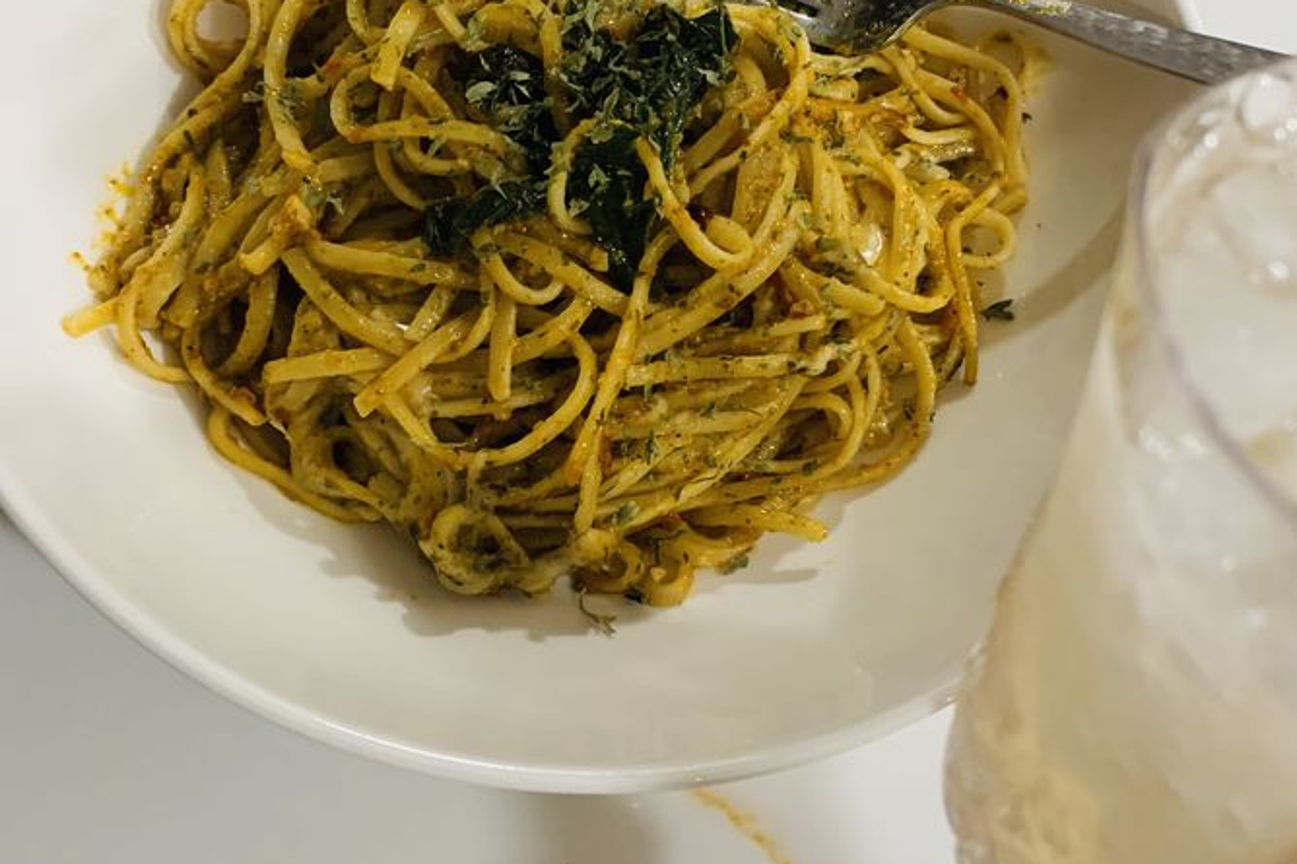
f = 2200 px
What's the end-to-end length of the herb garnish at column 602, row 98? 7.1 cm
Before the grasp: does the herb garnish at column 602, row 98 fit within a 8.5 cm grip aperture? Yes
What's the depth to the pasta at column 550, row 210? 40.7 cm
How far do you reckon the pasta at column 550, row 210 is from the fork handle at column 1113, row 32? 11.2 cm
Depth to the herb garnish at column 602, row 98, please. 40.7 cm
